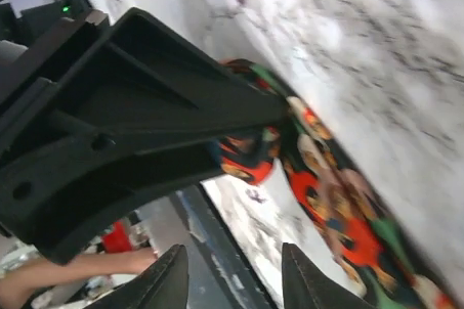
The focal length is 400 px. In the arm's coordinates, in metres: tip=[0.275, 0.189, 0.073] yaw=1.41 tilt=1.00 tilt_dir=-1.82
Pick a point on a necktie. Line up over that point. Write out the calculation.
Necktie: at (350, 218)
Where the gripper would land: (343, 194)
Error right in the image ≈ 0.007 m
Error up in the image ≈ -0.007 m
Image right, in the arm's axes = (cos(yaw), sin(yaw)) = (cos(1.41), sin(1.41)) = (0.160, 0.987)
Image up, in the arm's axes = (-sin(yaw), cos(yaw)) = (-0.987, 0.160)
Move = error right * image right + error up * image up = 0.007 * (0.160, 0.987) + (-0.007) * (-0.987, 0.160) = (0.008, 0.006) m
Target = tip + move = (0.275, 0.189) + (0.008, 0.006) = (0.283, 0.195) m
Length of the move = sqrt(0.008^2 + 0.006^2) = 0.010 m
Lined up before moving (within 0.02 m)? 0.010 < 0.02, so yes
